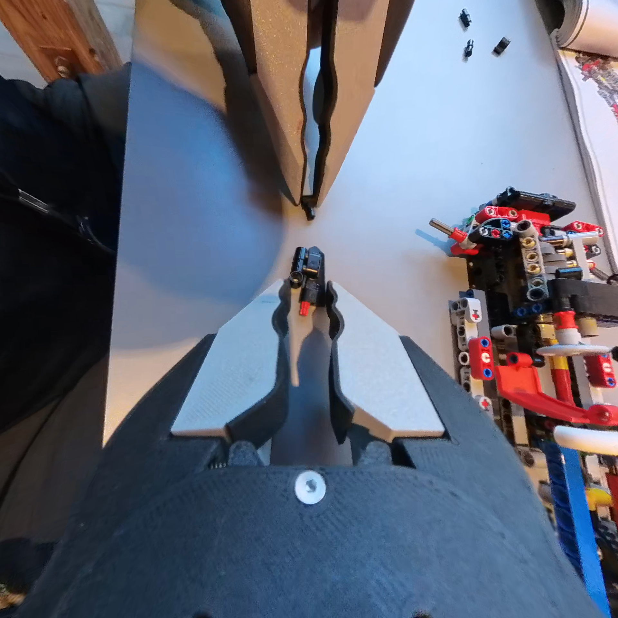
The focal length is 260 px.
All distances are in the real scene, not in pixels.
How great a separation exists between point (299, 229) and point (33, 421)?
242mm

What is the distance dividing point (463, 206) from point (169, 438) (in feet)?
0.734

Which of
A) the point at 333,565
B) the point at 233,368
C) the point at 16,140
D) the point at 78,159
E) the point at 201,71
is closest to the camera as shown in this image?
the point at 333,565

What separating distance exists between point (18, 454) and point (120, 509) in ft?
0.741

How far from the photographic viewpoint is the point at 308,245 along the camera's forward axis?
0.163m

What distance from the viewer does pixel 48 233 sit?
165mm

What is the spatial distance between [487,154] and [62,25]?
3.664 feet

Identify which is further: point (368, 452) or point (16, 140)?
point (16, 140)

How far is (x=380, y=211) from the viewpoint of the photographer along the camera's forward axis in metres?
0.178

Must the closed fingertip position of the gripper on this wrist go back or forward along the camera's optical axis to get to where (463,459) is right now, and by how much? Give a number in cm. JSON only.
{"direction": "back", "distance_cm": 9.5}

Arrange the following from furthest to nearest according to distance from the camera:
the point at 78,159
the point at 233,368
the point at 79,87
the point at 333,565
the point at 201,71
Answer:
the point at 79,87, the point at 78,159, the point at 201,71, the point at 233,368, the point at 333,565

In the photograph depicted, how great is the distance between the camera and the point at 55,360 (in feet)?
0.625

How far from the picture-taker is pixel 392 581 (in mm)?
39

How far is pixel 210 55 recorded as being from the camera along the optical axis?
187mm

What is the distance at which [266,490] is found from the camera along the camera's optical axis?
0.049m

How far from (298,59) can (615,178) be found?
28.5 cm

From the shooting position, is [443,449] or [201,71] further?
[201,71]

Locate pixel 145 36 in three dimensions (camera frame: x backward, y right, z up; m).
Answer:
(-0.182, -0.115, 0.191)

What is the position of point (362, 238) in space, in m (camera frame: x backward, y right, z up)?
(-0.171, 0.035, 0.046)

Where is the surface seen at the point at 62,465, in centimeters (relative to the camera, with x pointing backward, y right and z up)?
(-18.9, -18.0, -11.4)

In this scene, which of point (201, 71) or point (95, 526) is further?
point (201, 71)

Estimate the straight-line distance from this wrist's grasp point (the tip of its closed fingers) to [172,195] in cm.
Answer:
9.8

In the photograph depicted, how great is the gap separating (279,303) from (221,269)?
58 millimetres

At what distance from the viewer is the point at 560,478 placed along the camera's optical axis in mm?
105

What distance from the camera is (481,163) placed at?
8.08 inches

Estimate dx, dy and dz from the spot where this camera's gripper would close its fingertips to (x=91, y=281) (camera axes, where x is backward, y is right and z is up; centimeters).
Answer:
(-4.6, -16.6, 0.7)

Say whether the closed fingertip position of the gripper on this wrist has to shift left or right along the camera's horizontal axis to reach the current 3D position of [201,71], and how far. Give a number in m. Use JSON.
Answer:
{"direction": "left", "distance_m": 0.075}
